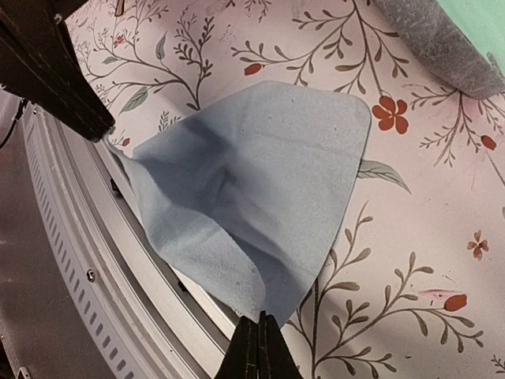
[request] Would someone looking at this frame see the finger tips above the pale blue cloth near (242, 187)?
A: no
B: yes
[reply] A
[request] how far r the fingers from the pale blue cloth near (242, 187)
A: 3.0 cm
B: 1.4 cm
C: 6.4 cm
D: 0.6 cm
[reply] C
